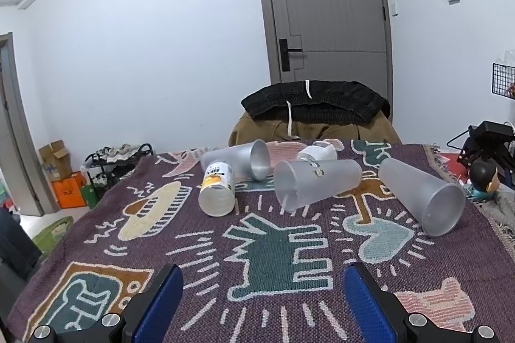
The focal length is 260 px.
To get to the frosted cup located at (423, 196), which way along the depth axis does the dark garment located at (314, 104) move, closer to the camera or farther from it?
Closer

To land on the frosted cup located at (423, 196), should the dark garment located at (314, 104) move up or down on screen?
Down

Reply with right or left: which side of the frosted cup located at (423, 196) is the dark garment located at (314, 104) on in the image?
Left

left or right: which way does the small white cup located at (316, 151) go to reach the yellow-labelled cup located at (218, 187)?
Left

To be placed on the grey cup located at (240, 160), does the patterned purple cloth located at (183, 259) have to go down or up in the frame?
Up

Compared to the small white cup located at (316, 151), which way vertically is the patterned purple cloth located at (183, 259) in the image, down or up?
Down

